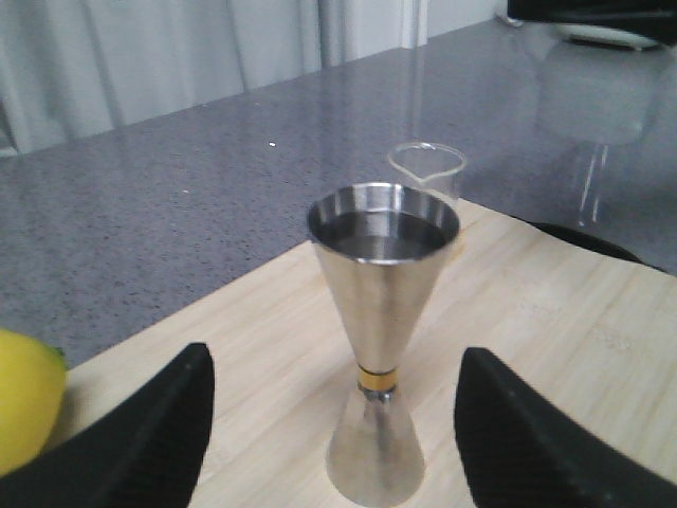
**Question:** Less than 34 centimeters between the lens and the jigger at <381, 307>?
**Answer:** yes

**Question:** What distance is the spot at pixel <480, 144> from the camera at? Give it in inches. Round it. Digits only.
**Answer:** 22

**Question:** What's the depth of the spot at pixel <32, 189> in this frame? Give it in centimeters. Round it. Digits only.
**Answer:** 47

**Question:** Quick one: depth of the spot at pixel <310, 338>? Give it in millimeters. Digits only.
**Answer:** 282

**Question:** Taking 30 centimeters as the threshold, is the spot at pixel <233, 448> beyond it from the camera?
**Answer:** no

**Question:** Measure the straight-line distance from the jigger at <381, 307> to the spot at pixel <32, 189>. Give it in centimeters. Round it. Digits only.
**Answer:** 42

